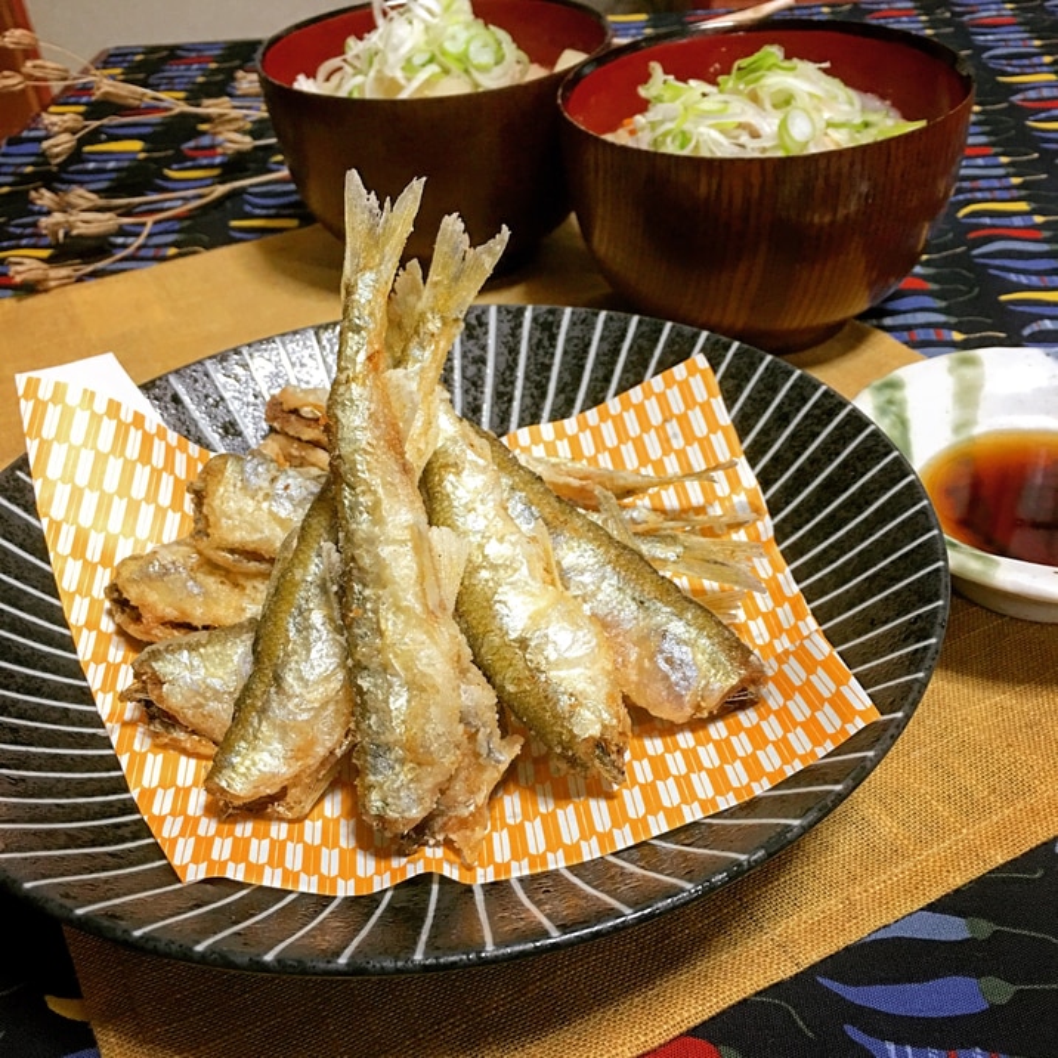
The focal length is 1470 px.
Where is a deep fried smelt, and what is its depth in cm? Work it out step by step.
Position in the image: (389, 545)
Opposite edges: (353, 173), (411, 829)
Apparent size = sqrt((411 - 353)^2 + (829 - 173)^2) = 659 px
Actual size ≈ 14.0 cm
Depth = focal length * actual size / apparent size = 1470 * 14.0 / 659 = 31.2 cm
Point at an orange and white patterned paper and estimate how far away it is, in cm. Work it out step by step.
Position in the image: (538, 801)
Opposite edges: (65, 606), (875, 712)
Apparent size = sqrt((875 - 65)^2 + (712 - 606)^2) = 817 px
Actual size ≈ 17.7 cm
Depth = focal length * actual size / apparent size = 1470 * 17.7 / 817 = 31.8 cm
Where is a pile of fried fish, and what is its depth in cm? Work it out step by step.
Position in the image: (414, 585)
Opposite edges: (195, 503), (751, 698)
Apparent size = sqrt((751 - 195)^2 + (698 - 503)^2) = 589 px
Actual size ≈ 12.9 cm
Depth = focal length * actual size / apparent size = 1470 * 12.9 / 589 = 32.2 cm
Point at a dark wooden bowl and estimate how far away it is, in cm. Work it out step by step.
Position in the image: (767, 206)
Opposite edges: (578, 217), (962, 152)
Apparent size = sqrt((962 - 578)^2 + (217 - 152)^2) = 389 px
Actual size ≈ 11.0 cm
Depth = focal length * actual size / apparent size = 1470 * 11.0 / 389 = 41.6 cm
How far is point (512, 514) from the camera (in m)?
0.337
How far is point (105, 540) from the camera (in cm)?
36.5
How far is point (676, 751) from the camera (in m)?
0.314
